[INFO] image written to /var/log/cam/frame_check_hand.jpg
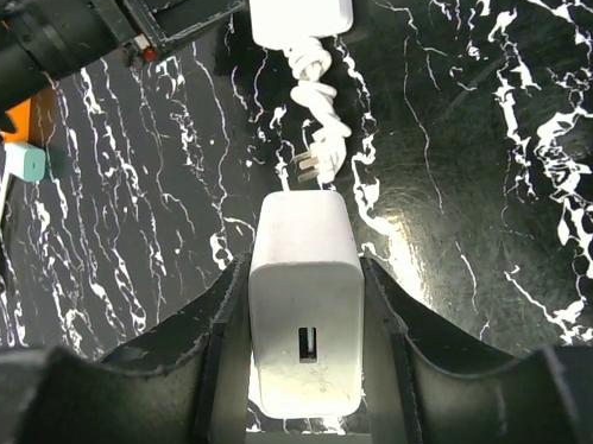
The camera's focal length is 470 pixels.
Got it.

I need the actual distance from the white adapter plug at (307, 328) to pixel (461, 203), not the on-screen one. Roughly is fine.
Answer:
0.24 meters
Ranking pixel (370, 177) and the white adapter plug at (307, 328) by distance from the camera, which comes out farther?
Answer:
Pixel (370, 177)
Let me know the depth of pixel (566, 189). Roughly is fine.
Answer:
0.29 meters
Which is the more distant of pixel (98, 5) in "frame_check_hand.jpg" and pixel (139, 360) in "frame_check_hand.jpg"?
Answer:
Pixel (98, 5) in "frame_check_hand.jpg"
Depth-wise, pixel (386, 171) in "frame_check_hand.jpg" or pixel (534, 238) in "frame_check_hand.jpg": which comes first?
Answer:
Pixel (534, 238) in "frame_check_hand.jpg"
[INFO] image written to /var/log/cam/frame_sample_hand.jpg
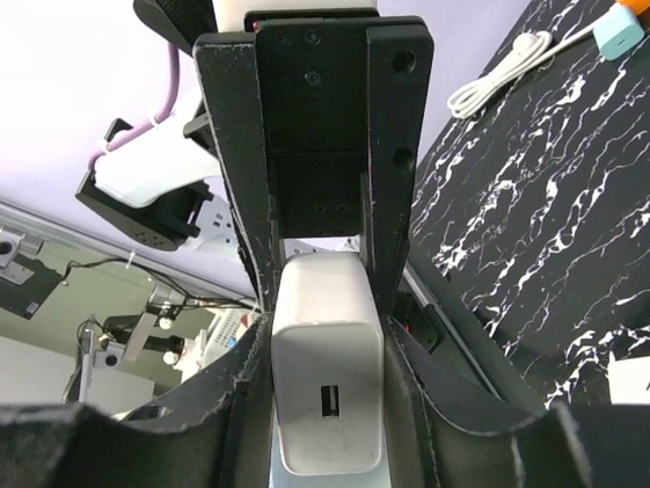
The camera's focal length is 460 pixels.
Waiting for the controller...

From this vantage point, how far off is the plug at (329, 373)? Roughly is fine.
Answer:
0.12 meters
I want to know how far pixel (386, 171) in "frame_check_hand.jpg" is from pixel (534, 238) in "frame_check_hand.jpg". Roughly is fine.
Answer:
0.11 meters
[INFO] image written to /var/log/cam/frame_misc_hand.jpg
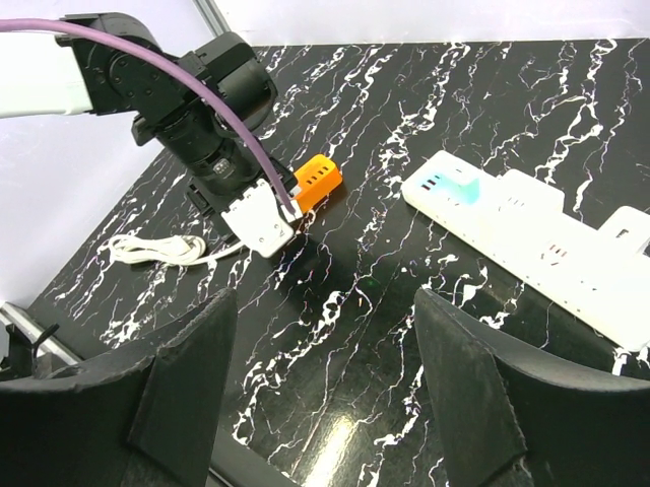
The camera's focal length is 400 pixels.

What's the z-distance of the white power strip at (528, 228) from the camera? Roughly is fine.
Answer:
0.36 meters
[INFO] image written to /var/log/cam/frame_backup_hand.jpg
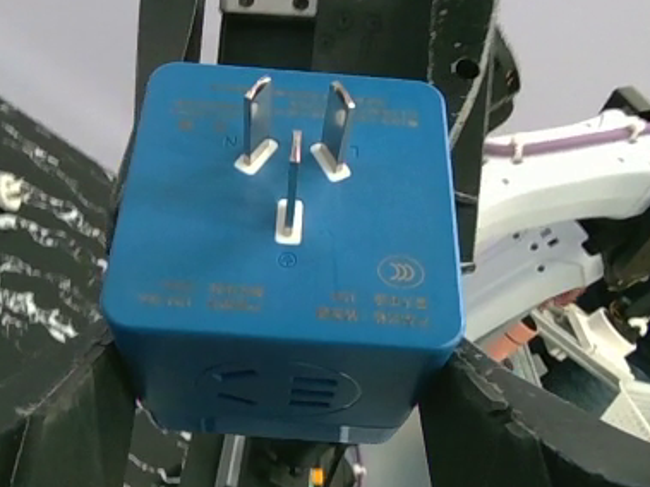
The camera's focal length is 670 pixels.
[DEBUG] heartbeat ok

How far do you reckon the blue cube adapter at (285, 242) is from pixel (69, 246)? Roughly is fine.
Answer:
0.57 meters
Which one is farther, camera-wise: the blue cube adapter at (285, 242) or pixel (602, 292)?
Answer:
Pixel (602, 292)
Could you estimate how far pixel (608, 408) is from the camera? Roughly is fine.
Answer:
1.16 meters
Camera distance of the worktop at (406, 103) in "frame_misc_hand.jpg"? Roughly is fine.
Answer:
0.64 meters
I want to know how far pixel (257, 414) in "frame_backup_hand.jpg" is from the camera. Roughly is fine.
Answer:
0.14 meters
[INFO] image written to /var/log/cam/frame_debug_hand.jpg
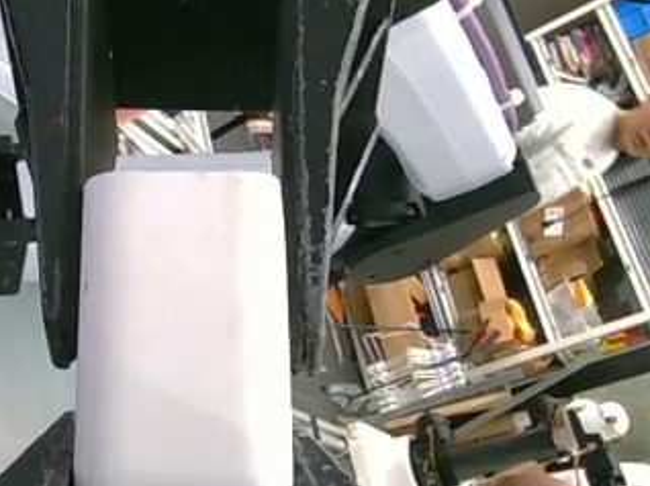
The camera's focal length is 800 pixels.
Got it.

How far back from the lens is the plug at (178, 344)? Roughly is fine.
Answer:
0.11 meters
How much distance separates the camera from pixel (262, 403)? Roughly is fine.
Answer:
0.11 meters
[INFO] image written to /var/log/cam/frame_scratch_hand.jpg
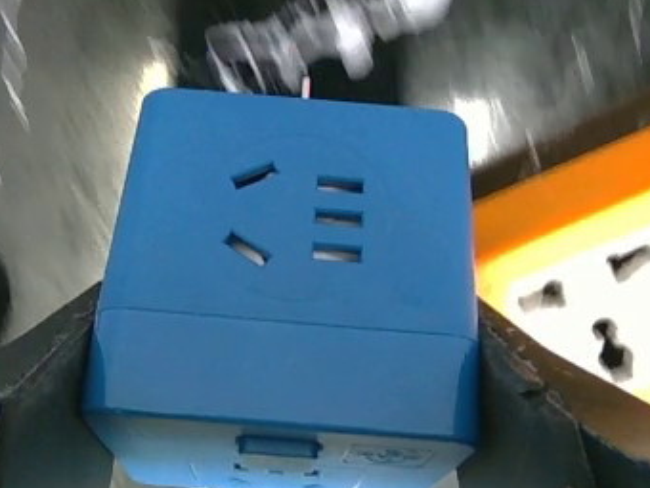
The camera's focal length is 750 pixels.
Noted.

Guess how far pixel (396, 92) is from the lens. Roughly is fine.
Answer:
0.17 meters
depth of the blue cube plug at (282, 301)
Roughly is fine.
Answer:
0.11 meters
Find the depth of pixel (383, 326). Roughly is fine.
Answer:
0.11 meters
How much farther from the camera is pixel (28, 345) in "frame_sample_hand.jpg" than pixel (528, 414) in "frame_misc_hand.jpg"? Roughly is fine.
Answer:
2.41 meters
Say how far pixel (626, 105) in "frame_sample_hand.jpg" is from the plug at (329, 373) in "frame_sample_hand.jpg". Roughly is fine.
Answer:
0.53 meters
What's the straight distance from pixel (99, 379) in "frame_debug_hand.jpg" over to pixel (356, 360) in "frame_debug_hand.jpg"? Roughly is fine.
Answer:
3.63 meters
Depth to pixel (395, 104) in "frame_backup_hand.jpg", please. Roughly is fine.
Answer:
0.13 meters
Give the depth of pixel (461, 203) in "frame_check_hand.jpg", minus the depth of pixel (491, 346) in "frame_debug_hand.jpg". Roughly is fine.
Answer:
-3.35 meters
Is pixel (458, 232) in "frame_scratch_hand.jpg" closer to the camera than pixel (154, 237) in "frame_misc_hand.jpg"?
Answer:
Yes
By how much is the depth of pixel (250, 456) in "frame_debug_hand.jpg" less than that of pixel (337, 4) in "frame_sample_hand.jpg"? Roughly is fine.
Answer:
0.06 meters
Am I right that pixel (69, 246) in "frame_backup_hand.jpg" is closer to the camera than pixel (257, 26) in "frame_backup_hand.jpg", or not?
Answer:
No
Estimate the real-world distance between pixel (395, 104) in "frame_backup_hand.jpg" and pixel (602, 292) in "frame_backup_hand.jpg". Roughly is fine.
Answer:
1.46 meters
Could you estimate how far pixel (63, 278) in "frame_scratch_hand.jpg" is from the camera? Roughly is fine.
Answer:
0.18 meters
